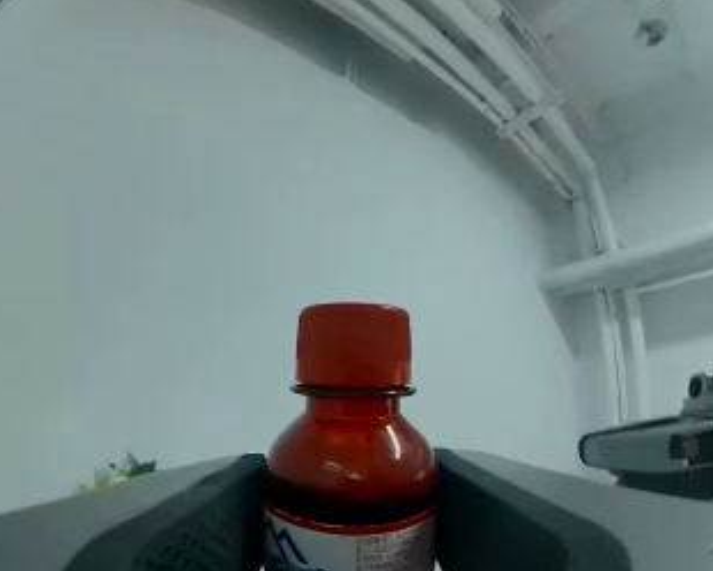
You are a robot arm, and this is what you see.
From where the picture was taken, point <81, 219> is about 69.2 cm away.
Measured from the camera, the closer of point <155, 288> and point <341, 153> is point <155, 288>.
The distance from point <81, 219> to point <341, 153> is 92.8 cm.
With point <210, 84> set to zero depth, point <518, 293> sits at 95.6 cm.
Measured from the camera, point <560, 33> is 176.6 cm away.
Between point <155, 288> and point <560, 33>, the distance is 263.3 cm.
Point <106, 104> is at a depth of 77.3 cm.
